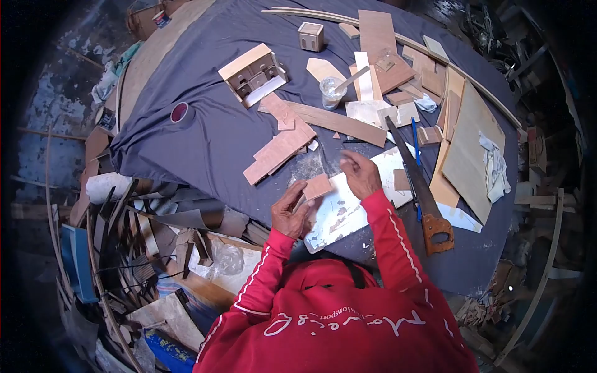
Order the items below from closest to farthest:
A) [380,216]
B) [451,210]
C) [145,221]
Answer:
[380,216], [451,210], [145,221]

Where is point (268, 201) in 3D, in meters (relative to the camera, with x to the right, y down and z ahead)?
(-0.096, 0.024, 0.524)

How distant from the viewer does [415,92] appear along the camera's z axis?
503 mm

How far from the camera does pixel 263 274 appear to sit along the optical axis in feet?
1.231

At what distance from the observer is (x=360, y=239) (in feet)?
1.648

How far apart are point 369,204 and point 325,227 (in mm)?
166

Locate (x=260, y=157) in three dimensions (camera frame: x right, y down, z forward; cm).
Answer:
(-11.7, -9.7, 50.7)

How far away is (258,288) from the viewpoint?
1.172 feet

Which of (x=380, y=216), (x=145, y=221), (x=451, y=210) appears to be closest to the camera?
(x=380, y=216)

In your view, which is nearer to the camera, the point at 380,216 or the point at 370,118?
the point at 380,216

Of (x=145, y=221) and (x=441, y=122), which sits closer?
(x=441, y=122)

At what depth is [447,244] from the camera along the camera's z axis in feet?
1.487

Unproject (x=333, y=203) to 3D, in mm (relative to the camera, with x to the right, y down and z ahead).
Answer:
(79, 28, 494)

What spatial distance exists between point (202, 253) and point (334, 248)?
830 mm

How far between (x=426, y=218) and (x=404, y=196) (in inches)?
3.83

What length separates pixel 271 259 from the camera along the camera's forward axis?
38.6cm

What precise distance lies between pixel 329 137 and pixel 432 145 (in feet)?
1.128

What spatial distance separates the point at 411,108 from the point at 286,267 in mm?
613

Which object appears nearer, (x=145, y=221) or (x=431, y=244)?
(x=431, y=244)

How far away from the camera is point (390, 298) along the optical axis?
26.8 cm

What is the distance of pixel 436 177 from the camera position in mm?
466

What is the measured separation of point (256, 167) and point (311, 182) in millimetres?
171

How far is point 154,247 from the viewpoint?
0.878 m
